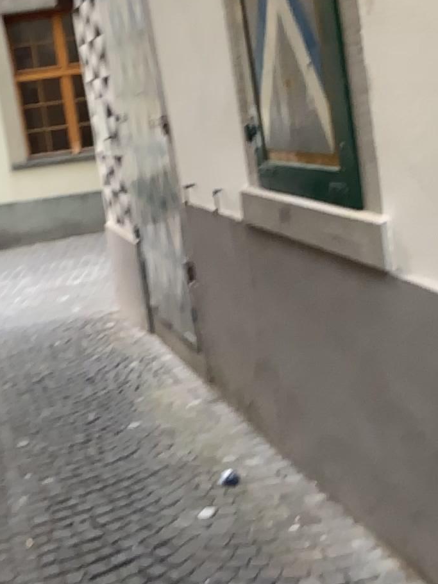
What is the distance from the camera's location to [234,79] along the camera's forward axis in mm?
3758

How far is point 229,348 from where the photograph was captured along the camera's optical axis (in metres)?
4.73

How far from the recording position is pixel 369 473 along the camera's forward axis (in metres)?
3.22

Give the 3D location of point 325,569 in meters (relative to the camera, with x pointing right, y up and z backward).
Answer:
(0.32, -0.83, -3.11)

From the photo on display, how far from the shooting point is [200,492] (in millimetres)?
3925

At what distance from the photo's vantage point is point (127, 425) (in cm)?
492

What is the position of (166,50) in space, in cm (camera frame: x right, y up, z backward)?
(-24, 111, -473)

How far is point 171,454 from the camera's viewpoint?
14.5 ft

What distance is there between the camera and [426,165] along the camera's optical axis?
97.1 inches

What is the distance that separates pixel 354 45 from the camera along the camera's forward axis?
8.99 ft

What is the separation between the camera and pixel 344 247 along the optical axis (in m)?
3.09

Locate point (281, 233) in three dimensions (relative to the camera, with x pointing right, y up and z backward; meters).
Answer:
(0.22, 0.20, -3.57)
